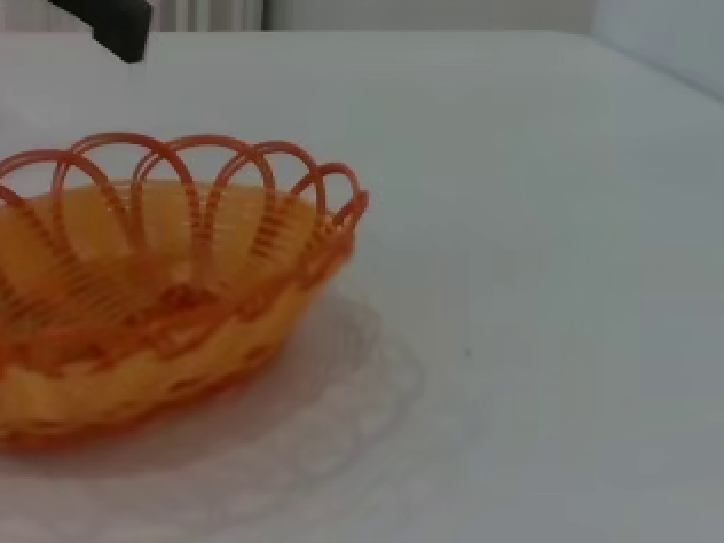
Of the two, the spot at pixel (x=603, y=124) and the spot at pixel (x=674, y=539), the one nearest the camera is the spot at pixel (x=674, y=539).
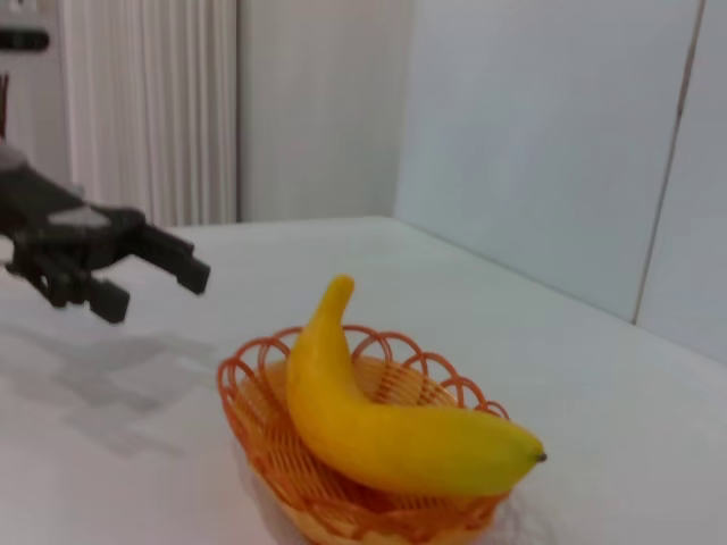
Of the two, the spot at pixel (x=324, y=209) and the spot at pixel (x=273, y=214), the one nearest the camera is the spot at pixel (x=324, y=209).
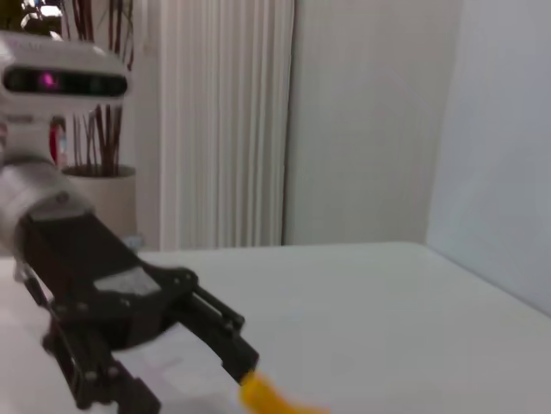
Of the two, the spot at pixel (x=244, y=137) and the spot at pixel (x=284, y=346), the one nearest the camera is the spot at pixel (x=284, y=346).
